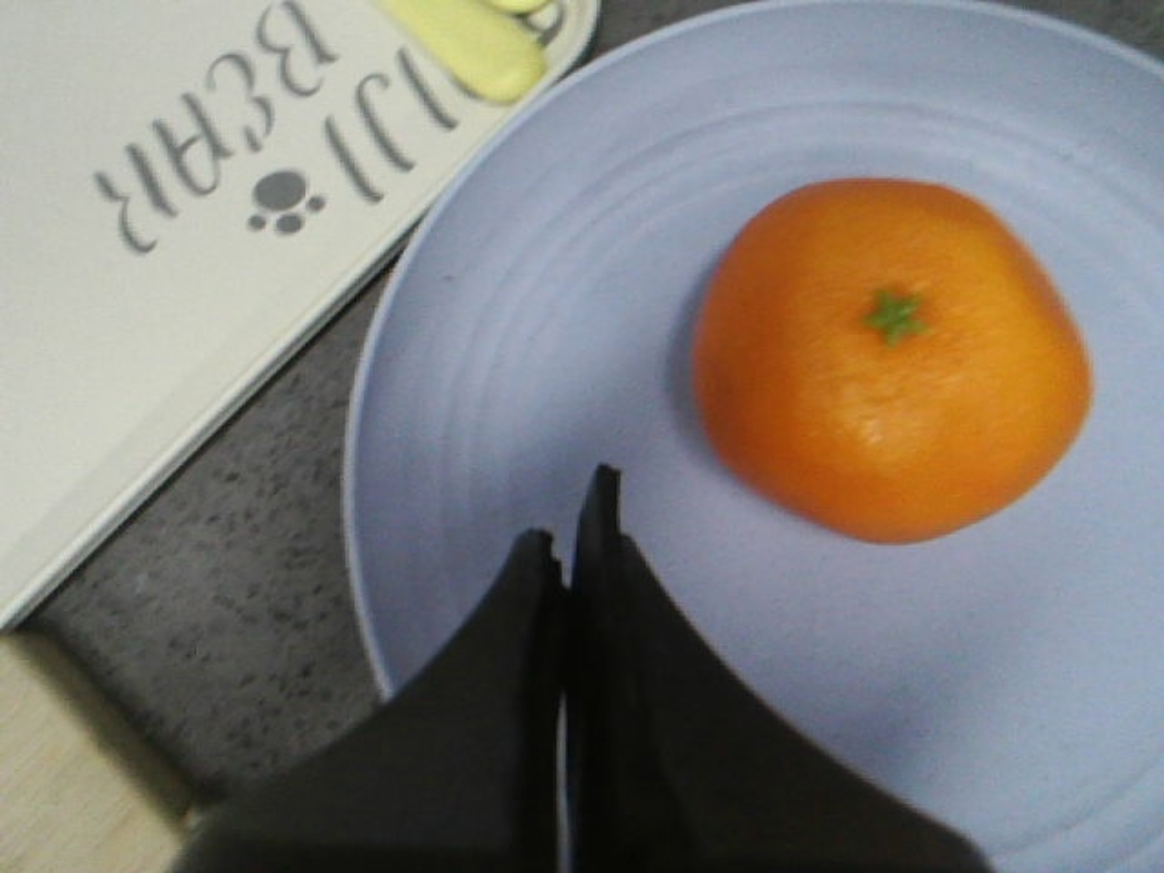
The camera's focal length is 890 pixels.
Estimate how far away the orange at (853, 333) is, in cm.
16.4
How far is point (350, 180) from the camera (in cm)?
23.7
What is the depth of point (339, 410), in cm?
22.2
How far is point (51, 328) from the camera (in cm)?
23.5
